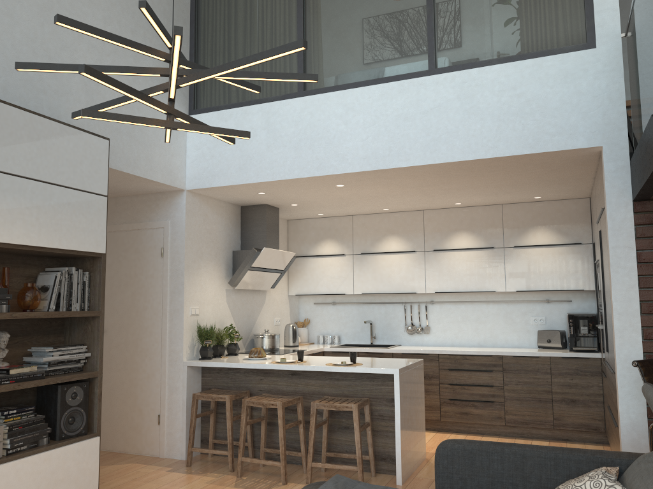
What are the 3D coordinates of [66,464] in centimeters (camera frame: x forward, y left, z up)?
(340, 157, -133)

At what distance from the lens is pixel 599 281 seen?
16.7 ft

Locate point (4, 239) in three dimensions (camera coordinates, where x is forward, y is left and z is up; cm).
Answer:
(310, 177, 3)

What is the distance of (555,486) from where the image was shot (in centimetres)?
261

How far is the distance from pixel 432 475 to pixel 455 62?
322 cm

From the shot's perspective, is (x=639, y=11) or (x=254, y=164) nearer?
(x=639, y=11)

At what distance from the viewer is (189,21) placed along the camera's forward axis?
17.6 feet

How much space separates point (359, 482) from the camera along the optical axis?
284cm

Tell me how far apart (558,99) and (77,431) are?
3921 mm

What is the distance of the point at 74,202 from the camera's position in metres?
3.56

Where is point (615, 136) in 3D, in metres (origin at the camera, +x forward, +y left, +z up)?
(3.84, -1.96, 0.73)

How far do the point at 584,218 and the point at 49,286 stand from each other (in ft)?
16.2

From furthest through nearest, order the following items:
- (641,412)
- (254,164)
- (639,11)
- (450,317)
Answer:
(450,317) > (254,164) > (641,412) > (639,11)

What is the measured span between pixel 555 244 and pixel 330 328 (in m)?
2.83

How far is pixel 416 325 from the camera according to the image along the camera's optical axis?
6.67m

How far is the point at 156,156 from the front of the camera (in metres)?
4.84

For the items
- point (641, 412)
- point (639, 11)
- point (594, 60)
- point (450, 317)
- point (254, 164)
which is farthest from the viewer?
point (450, 317)

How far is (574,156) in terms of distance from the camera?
4135mm

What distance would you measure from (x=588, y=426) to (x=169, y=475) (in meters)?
3.82

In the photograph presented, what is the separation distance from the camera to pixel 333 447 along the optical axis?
465 cm

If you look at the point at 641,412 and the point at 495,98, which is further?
the point at 495,98

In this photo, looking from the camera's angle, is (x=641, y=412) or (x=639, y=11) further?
(x=641, y=412)

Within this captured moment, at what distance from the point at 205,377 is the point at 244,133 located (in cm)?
352
